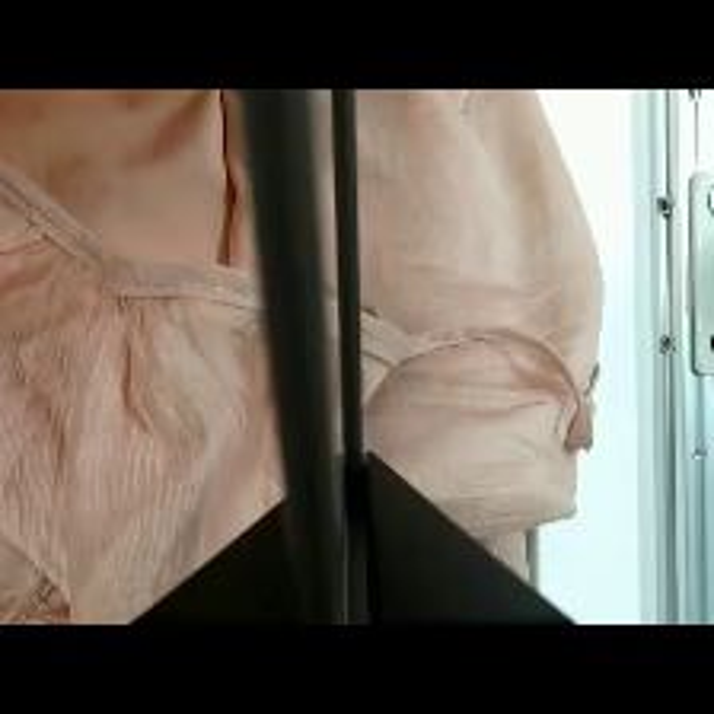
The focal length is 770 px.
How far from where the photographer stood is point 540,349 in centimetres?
27.9

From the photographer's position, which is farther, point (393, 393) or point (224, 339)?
point (393, 393)

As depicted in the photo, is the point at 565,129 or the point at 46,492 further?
the point at 565,129

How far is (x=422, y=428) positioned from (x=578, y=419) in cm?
6.5

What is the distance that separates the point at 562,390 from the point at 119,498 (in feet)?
0.534

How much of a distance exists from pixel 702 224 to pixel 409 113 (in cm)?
16.8

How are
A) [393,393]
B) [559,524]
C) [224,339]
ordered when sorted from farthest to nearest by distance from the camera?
[559,524]
[393,393]
[224,339]

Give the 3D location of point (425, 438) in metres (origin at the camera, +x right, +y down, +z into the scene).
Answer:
(0.031, 0.023, 0.255)

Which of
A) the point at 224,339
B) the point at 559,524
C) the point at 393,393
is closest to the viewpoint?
the point at 224,339

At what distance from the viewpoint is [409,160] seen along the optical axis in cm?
29.3

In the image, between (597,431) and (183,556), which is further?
(597,431)

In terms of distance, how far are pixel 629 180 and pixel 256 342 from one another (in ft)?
0.820

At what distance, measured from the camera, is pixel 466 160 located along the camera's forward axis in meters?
0.307

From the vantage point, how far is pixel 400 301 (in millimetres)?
277

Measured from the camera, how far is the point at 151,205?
24.4 cm

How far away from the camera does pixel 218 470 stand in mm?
197

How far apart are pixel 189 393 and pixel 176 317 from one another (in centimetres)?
1.9

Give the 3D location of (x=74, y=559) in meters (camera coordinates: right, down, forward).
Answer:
(-0.068, 0.050, 0.202)

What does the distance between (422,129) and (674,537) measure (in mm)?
234

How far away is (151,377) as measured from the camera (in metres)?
0.192

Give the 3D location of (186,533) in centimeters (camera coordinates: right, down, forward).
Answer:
(-3.7, 4.2, 19.3)

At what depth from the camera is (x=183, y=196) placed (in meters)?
0.247

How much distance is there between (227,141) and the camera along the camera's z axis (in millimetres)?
256
